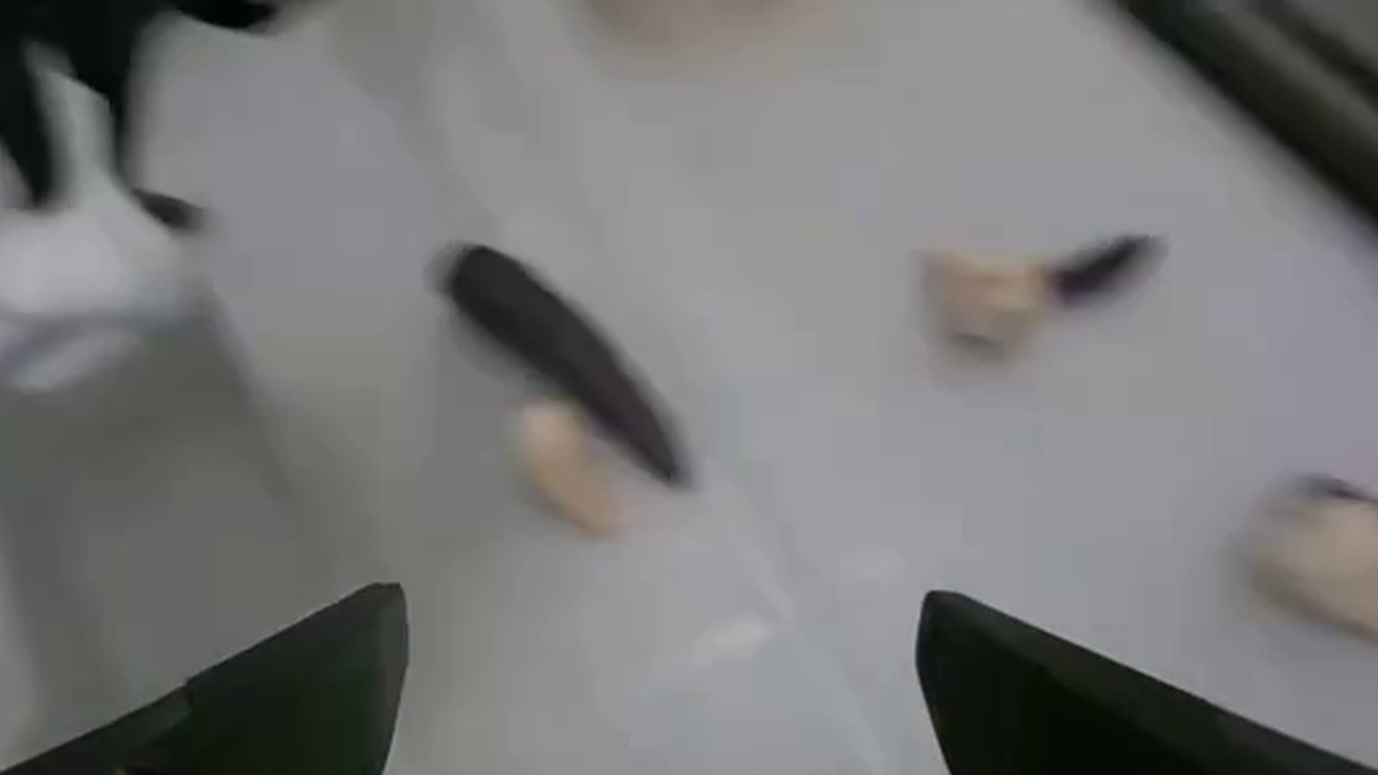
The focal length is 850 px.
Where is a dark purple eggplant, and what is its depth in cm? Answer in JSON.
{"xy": [544, 334], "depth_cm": 40.5}
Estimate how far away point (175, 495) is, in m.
0.427
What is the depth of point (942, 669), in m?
0.101
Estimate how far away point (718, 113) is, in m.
0.490
